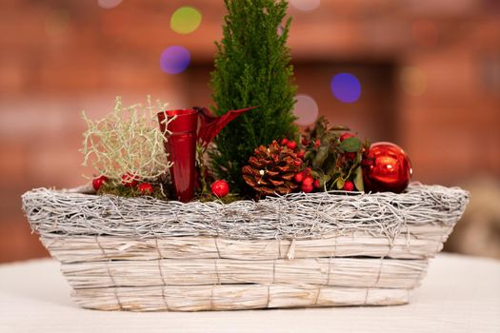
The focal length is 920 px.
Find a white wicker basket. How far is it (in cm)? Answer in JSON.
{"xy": [244, 249], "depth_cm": 84.2}
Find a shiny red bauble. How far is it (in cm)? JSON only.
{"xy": [386, 168], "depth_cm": 88.3}
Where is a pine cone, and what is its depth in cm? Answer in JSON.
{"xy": [272, 169], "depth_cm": 85.7}
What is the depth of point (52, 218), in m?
0.853
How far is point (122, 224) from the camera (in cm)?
84.4
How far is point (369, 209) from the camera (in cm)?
84.5
